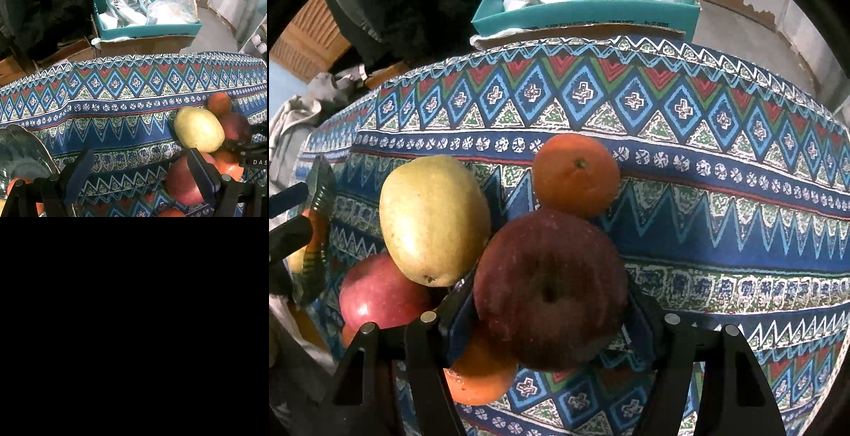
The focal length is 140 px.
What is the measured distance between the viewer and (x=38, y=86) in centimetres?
21.7

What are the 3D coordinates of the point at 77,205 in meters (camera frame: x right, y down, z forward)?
(-0.075, 0.123, 0.134)

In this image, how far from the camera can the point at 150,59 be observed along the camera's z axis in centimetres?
23.8

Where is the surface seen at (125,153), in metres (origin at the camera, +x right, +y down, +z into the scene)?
(-0.012, 0.063, 0.185)

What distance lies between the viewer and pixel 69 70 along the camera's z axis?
0.228 m

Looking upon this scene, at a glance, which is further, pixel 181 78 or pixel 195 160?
pixel 181 78

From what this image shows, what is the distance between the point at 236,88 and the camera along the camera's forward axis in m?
0.264

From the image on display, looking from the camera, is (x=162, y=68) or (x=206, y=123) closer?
(x=206, y=123)

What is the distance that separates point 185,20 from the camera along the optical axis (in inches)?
14.97

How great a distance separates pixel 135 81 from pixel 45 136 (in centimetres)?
18.1

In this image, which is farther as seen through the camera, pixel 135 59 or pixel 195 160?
pixel 135 59

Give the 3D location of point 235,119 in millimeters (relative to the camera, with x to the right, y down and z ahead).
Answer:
(166, 16, 178)

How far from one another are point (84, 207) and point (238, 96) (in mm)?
375

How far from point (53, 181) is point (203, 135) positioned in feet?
0.547

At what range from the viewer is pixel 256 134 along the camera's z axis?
223 mm

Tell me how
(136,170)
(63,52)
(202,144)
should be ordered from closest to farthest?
(202,144)
(136,170)
(63,52)

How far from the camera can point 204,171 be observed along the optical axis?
75 mm

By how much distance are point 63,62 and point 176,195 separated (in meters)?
0.599

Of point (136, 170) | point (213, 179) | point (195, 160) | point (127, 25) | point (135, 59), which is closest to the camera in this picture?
point (213, 179)

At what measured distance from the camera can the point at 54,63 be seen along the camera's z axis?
22.69 inches

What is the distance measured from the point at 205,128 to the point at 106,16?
0.454 m

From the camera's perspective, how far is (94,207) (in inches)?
5.44

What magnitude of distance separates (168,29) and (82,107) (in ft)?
1.139
